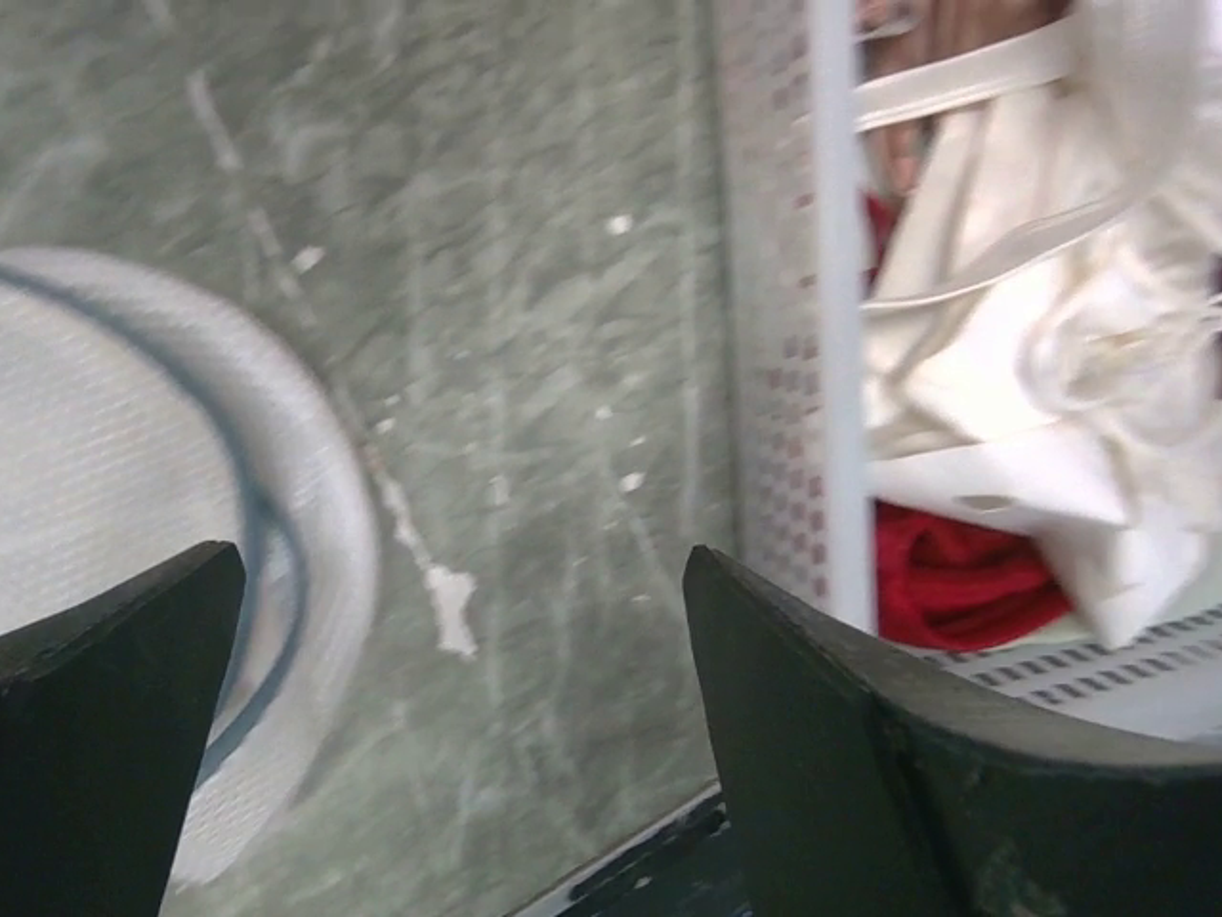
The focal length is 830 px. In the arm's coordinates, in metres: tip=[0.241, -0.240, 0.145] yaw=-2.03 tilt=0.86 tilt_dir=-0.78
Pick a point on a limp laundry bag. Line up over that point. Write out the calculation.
Limp laundry bag: pixel (1054, 411)
Spot straight below the gripper: (356, 491)
Offset right in the picture: about 0.198 m
Offset up in the picture: about 0.026 m
Picture right, in the arm's axes = (cos(yaw), sin(yaw)) = (cos(-2.03), sin(-2.03)) = (-0.443, -0.896)
Picture up, in the arm's axes = (-sin(yaw), cos(yaw)) = (0.896, -0.443)
Move = offset right * picture right + offset up * picture up = 0.198 * (-0.443, -0.896) + 0.026 * (0.896, -0.443) = (-0.064, -0.189) m
Goal = tip + move = (0.241, -0.240) + (-0.064, -0.189) = (0.177, -0.429) m
Length of the move = sqrt((-0.064)^2 + (-0.189)^2) = 0.200 m
Lined up before the move (within 0.02 m)? 0.200 >= 0.02, so no
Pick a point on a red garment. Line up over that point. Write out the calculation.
Red garment: pixel (970, 593)
Spot straight below the gripper: (356, 491)
Offset right in the picture: about 0.212 m
Offset up in the picture: about -0.039 m
Picture right, in the arm's axes = (cos(yaw), sin(yaw)) = (cos(-2.03), sin(-2.03)) = (-0.443, -0.896)
Picture up, in the arm's axes = (-sin(yaw), cos(yaw)) = (0.896, -0.443)
Move = offset right * picture right + offset up * picture up = 0.212 * (-0.443, -0.896) + (-0.039) * (0.896, -0.443) = (-0.129, -0.173) m
Goal = tip + move = (0.241, -0.240) + (-0.129, -0.173) = (0.112, -0.413) m
Length of the move = sqrt((-0.129)^2 + (-0.173)^2) = 0.216 m
Lined up before the move (within 0.02 m)? 0.216 >= 0.02, so no
